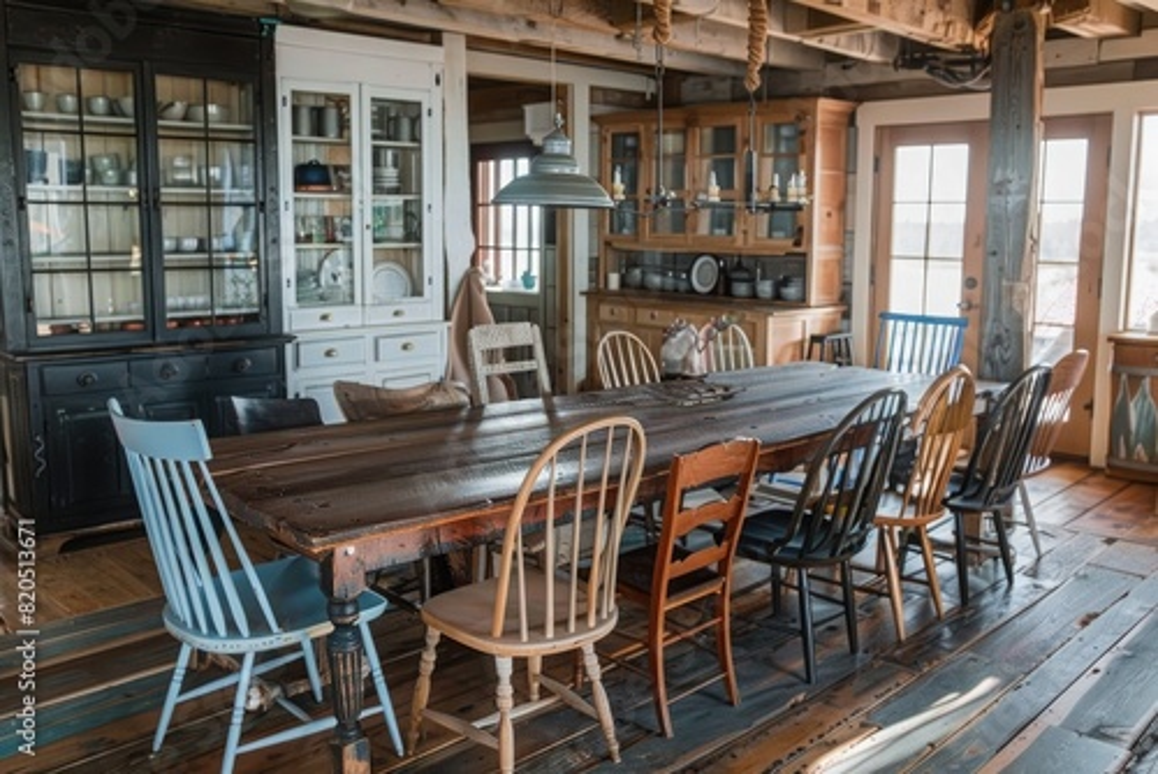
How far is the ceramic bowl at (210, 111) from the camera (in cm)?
500.4
